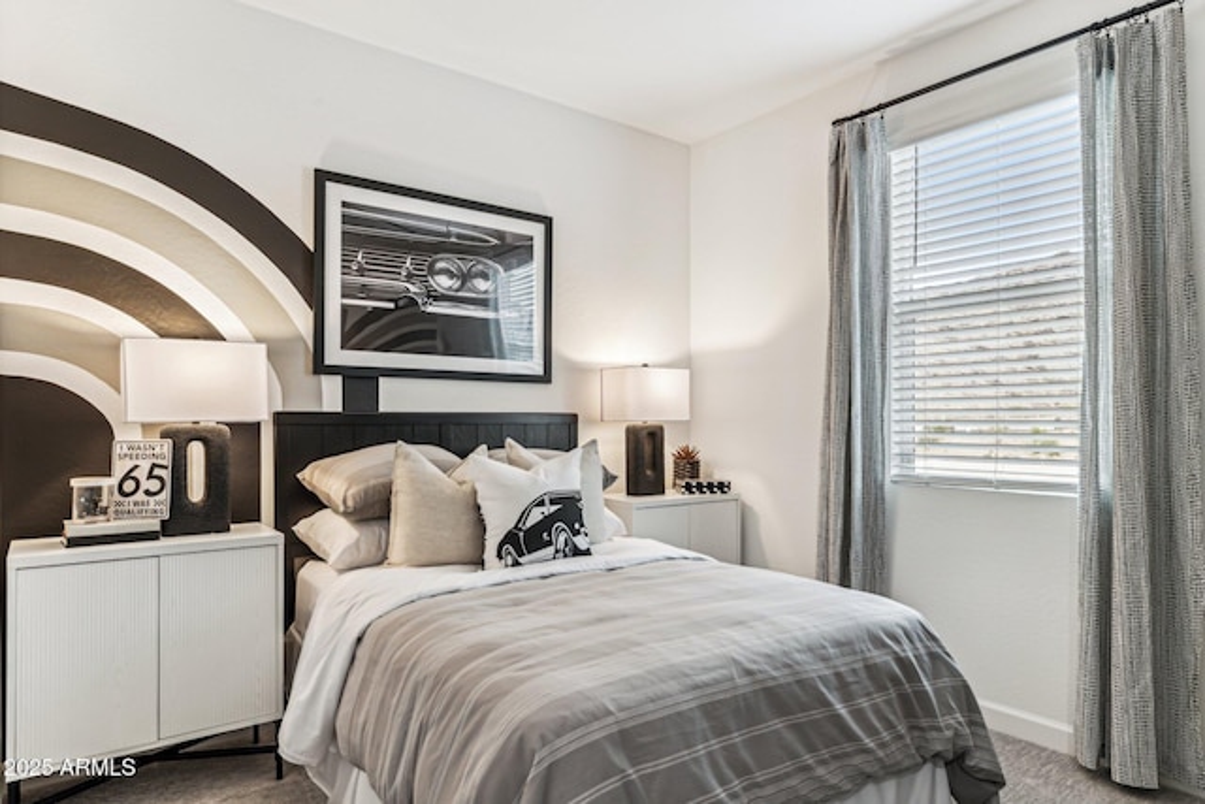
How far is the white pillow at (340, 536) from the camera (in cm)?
267.8
